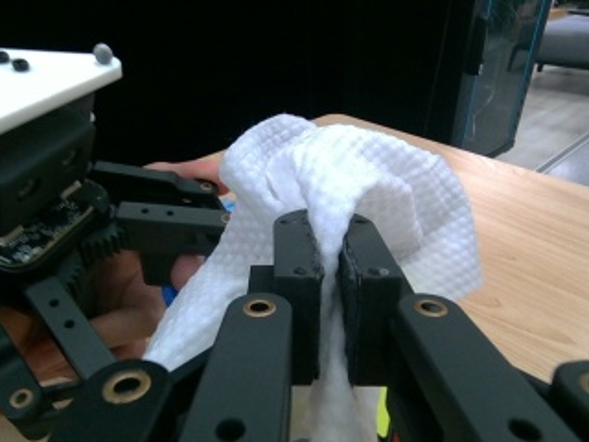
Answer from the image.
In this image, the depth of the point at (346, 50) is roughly 57.5 inches.
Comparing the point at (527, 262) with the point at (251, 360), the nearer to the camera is the point at (251, 360).
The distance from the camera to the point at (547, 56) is 110.1 inches.
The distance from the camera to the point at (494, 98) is 65.2 inches.
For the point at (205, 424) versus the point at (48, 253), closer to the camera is the point at (205, 424).
